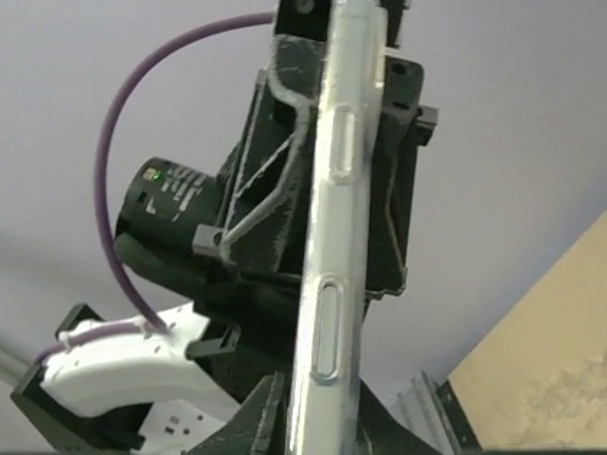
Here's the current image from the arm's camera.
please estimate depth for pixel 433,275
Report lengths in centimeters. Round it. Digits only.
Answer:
80
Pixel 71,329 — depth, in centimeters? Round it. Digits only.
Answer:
50
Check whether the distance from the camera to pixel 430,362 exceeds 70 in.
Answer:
no
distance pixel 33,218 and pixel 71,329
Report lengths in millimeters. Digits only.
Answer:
303
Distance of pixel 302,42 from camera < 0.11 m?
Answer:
no
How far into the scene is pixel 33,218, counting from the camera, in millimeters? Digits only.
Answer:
756
